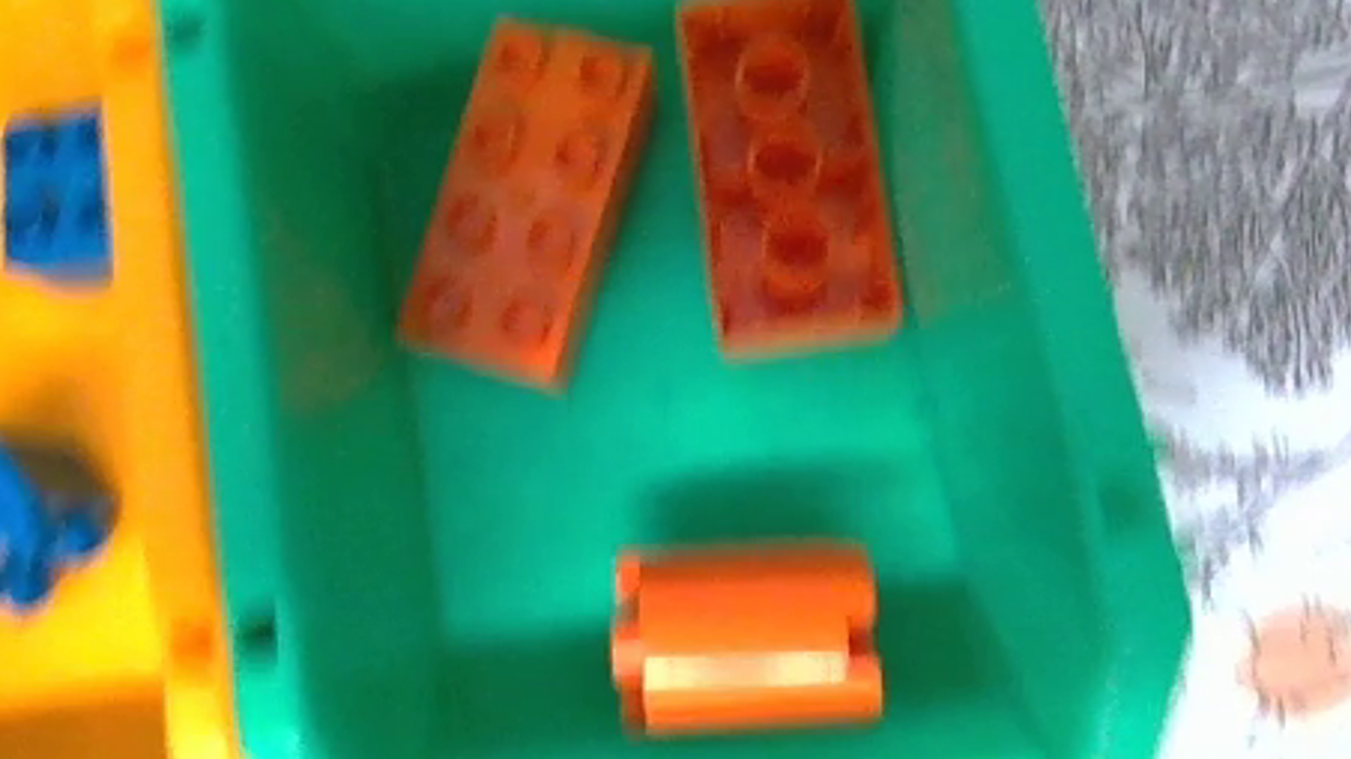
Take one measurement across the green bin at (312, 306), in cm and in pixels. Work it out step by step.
Actual size ≈ 11.8 cm
Edge pixels: (209, 405), (1089, 238)
Size in the image = √((1089 - 209)² + (405 - 238)²) = 896 px
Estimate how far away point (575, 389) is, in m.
0.231
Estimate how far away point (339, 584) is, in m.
0.178
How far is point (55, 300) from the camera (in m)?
0.255
